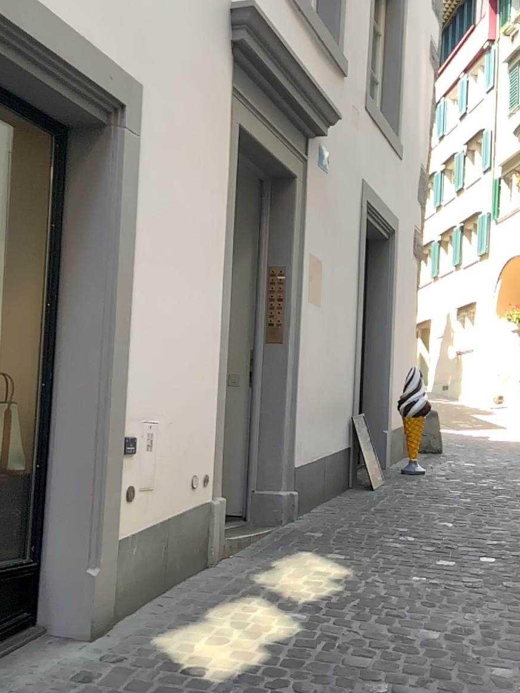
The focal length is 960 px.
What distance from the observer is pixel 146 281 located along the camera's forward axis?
4129mm

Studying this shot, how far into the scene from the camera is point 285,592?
446 centimetres

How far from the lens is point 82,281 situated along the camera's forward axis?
388 cm

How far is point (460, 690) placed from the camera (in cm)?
330

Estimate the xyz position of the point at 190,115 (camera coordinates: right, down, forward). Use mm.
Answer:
(-332, -1111, 4651)

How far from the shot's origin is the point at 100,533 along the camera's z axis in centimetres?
381

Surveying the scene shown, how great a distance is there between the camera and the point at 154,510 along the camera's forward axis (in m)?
4.33

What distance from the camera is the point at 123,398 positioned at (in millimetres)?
3947

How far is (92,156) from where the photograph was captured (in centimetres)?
392

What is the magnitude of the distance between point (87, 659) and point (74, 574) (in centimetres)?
39

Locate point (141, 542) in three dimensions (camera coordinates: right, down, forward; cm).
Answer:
(-52, 86, 422)

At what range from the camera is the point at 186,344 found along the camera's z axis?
180 inches

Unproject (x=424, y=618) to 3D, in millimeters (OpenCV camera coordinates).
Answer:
(707, 1170, 4093)
